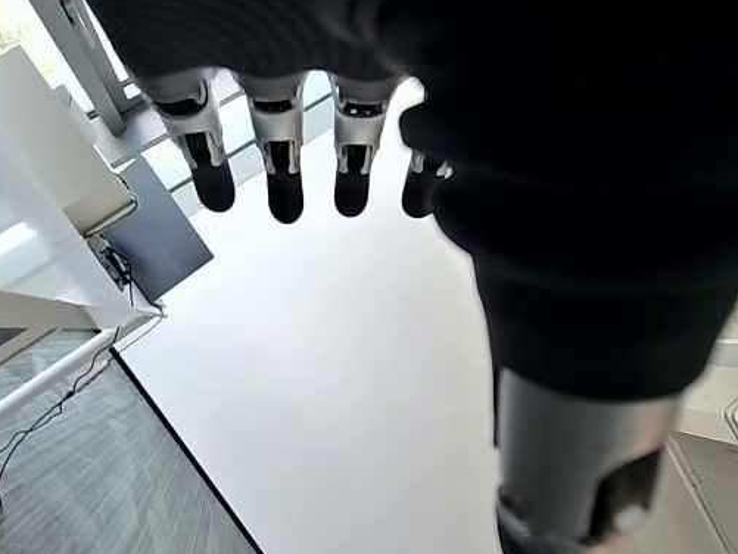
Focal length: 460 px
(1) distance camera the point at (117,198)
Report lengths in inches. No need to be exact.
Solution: The point at (117,198) sits 36 in from the camera.
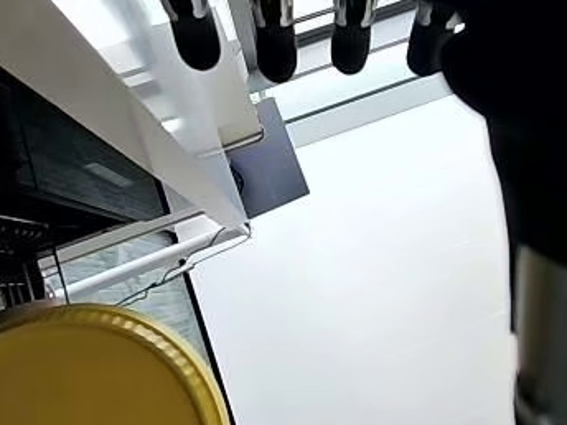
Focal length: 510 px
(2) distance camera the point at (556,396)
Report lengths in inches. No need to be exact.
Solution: The point at (556,396) sits 4 in from the camera.
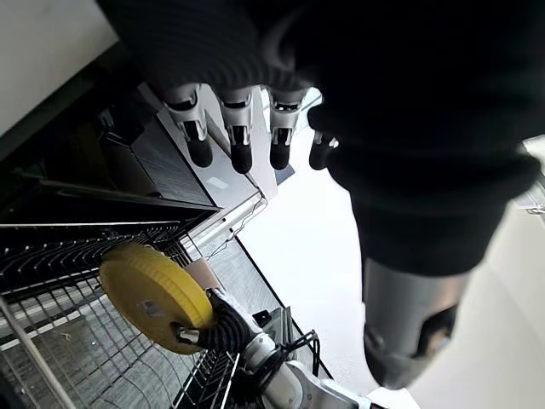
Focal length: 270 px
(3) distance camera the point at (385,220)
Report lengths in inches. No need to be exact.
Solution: The point at (385,220) sits 3 in from the camera.
